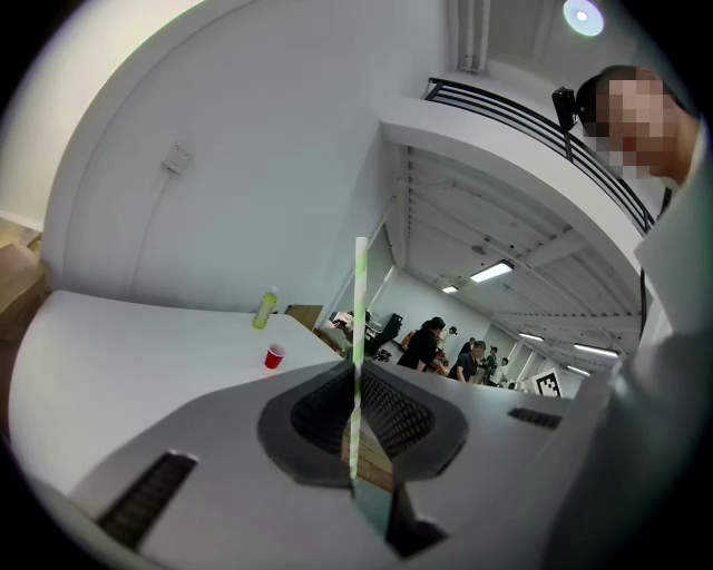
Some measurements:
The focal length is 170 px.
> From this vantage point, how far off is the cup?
Approximately 0.52 metres.
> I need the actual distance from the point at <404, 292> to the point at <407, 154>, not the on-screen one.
Approximately 4.22 metres.
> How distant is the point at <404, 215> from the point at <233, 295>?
Approximately 2.59 metres.
